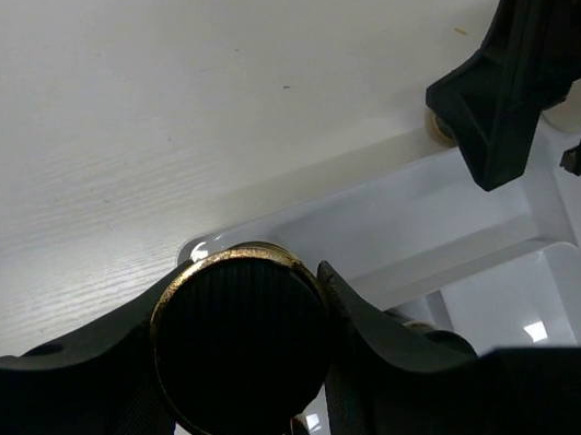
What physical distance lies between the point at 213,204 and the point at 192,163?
0.114ft

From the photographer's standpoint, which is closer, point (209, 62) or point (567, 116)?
point (209, 62)

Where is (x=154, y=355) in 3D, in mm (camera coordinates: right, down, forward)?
(-30, 30, 93)

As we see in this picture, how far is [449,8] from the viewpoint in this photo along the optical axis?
34.4 centimetres

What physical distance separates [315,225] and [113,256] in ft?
0.489

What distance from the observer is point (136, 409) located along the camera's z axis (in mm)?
83

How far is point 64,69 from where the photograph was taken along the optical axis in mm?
307

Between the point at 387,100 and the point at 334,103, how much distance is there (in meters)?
0.042

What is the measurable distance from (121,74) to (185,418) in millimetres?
284

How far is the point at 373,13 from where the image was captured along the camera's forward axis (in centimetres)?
33.6

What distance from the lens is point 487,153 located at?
0.196 metres

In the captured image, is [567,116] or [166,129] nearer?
[166,129]

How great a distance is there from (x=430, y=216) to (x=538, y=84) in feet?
0.574

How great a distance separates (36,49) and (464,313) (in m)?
0.374

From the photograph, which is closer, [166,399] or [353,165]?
[166,399]

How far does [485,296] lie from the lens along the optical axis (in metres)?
0.332

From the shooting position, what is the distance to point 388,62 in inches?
13.22

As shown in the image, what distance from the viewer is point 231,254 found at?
0.101 meters

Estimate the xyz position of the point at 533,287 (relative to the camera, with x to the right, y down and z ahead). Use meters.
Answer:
(0.187, 0.054, 0.337)

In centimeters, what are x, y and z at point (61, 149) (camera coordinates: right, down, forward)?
(-16.6, -5.0, 30.4)

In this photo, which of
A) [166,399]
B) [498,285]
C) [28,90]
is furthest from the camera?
[498,285]

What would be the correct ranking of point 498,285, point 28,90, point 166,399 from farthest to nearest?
point 498,285 > point 28,90 > point 166,399

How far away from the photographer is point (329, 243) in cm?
32.1
